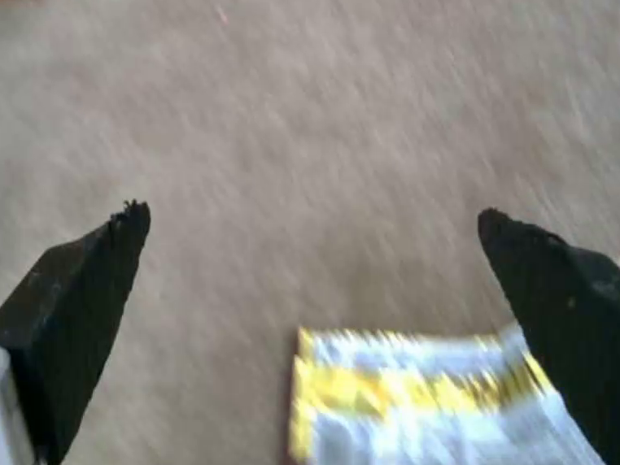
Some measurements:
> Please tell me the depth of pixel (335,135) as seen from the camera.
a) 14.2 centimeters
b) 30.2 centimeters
b) 30.2 centimeters
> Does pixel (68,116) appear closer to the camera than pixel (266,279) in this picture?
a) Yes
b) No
b) No
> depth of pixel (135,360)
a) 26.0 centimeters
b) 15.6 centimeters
a) 26.0 centimeters
